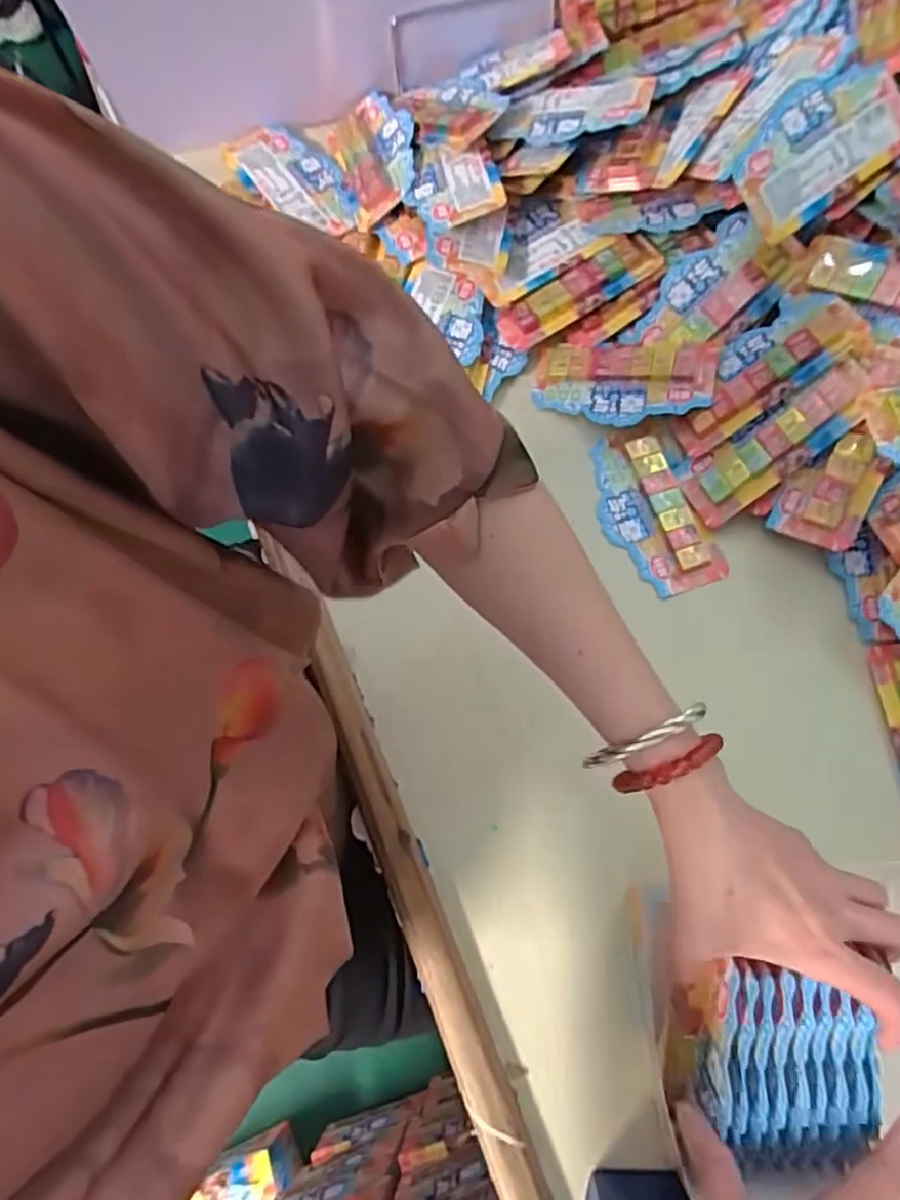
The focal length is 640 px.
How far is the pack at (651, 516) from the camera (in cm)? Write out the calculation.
Opposite edges: (604, 437), (688, 591)
Actual size ~ 14.0 cm
Size in the image = sqrt((688 - 604)**2 + (591 - 437)**2) = 175 px
Depth = focal length * actual size / size in the image = 640 * 14.0 / 175 = 51.2 cm
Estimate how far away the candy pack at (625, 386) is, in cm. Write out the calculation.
Opposite edges: (533, 387), (714, 386)
Actual size ~ 14.8 cm
Size in the image = sqrt((714 - 533)**2 + (387 - 386)**2) = 181 px
Depth = focal length * actual size / size in the image = 640 * 14.8 / 181 = 52.3 cm
